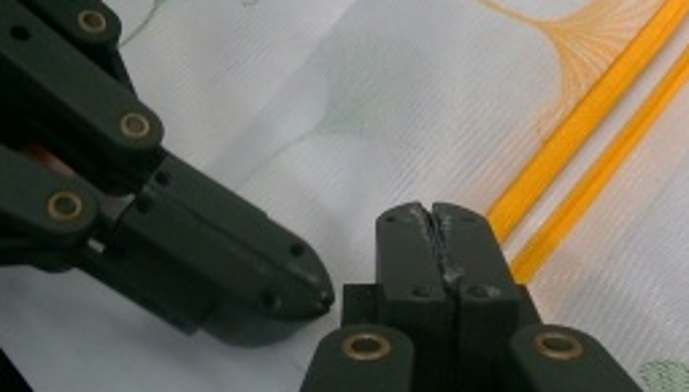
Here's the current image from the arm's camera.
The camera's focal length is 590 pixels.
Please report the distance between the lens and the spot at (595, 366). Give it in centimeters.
6.5 centimeters
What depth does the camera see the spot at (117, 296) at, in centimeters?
14.1 centimeters
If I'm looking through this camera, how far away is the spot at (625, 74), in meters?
0.134 meters
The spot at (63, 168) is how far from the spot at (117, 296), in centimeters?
3.8 centimeters
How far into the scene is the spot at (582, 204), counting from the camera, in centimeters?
12.2 centimeters
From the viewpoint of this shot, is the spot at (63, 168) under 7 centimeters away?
no
